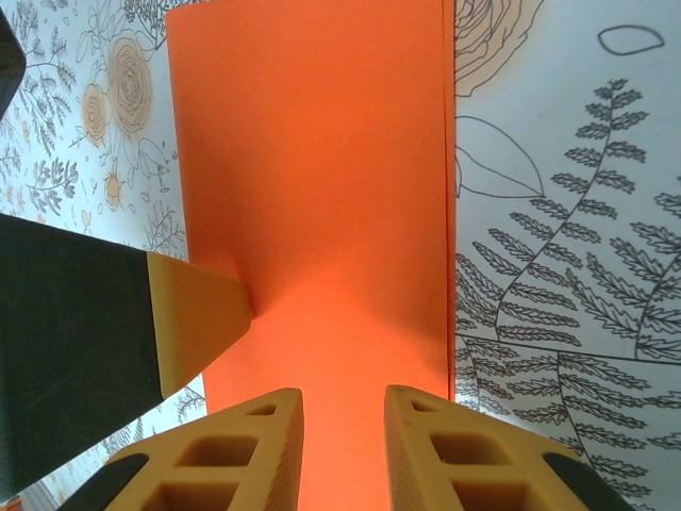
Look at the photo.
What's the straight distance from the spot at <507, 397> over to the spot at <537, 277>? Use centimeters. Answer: 2.9 cm
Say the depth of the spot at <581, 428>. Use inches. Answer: 3.3 in
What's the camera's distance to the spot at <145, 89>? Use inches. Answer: 6.7 in
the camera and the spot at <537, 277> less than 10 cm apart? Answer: Yep
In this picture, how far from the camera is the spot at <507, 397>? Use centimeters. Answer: 9.3 cm
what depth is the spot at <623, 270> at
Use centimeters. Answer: 7.4 cm
